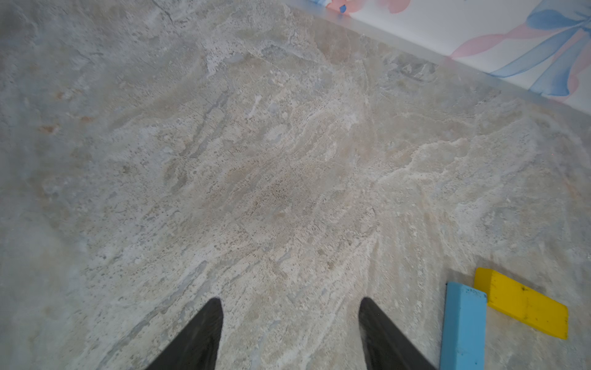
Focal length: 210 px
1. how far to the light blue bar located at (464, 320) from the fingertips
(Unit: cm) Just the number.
18.3
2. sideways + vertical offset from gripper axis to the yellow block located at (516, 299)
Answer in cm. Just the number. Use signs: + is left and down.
[-21.1, 8.7]
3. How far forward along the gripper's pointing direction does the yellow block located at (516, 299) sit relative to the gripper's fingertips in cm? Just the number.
6.7
